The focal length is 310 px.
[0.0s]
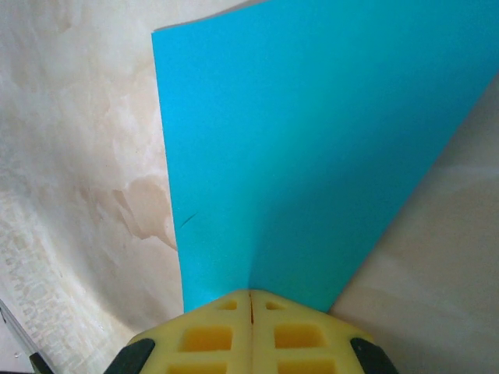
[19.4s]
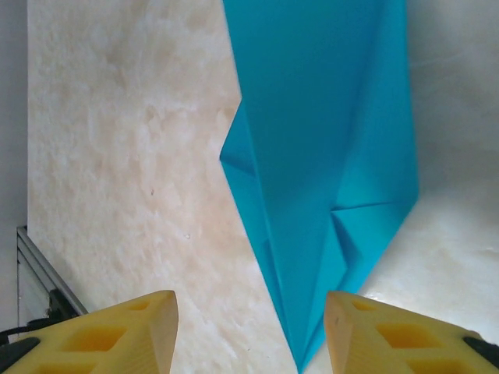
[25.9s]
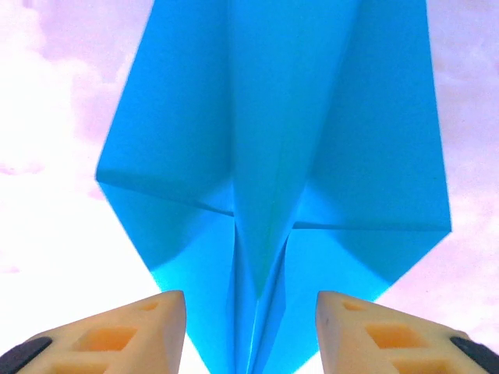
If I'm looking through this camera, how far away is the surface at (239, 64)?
~4 inches
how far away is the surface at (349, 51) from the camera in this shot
~4 inches
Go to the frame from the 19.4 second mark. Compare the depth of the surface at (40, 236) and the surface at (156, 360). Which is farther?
The surface at (40, 236)
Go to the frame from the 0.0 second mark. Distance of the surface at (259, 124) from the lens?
~3 inches
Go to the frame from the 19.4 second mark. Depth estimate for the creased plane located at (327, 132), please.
~5 inches
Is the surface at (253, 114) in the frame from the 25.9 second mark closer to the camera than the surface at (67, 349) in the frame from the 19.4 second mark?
No
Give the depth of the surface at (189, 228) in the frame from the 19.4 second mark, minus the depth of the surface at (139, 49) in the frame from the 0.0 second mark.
6 inches
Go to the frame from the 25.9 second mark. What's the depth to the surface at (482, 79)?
~4 inches
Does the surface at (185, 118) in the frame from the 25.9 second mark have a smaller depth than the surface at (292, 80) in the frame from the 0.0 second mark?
No
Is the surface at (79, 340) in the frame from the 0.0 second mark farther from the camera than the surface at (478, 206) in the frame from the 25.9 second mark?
Yes
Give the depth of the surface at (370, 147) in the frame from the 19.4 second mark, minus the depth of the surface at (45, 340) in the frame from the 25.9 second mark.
3 inches
